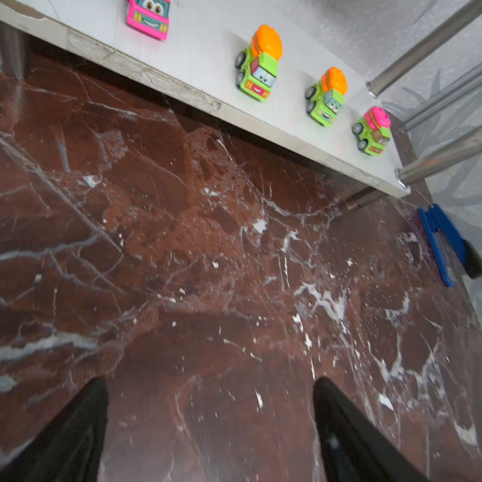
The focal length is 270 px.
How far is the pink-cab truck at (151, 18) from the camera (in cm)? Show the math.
Physical size ≈ 2.9 cm
Opposite edges: (126, 17), (168, 20)
Size in pixels = sqrt((168 - 126)^2 + (20 - 17)^2) = 42 px
Depth = focal length * physical size / size in pixels = 270 * 2.9 / 42 = 18.6 cm
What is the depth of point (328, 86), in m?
0.287
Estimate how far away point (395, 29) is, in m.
0.534
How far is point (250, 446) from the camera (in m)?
0.213
